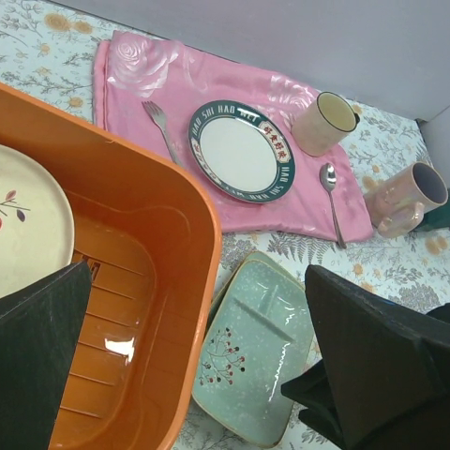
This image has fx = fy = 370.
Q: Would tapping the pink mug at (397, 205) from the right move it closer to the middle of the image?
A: Yes.
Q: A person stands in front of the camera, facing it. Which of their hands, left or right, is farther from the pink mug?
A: Right.
